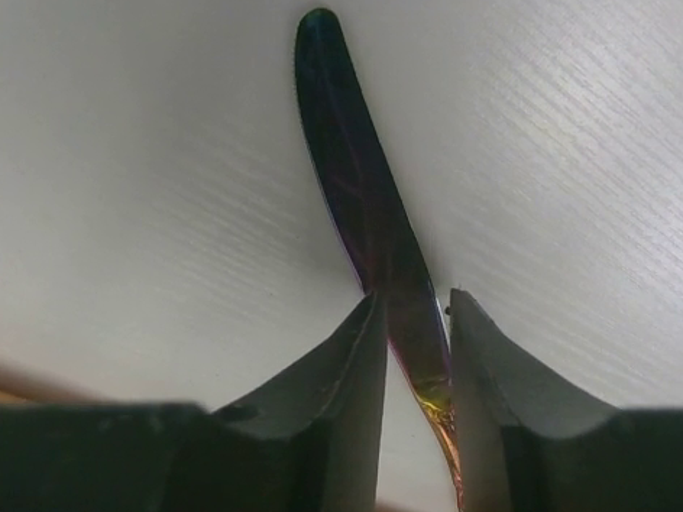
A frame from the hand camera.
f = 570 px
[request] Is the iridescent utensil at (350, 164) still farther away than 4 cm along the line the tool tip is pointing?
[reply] No.
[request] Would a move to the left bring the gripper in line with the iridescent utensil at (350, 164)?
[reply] Yes.
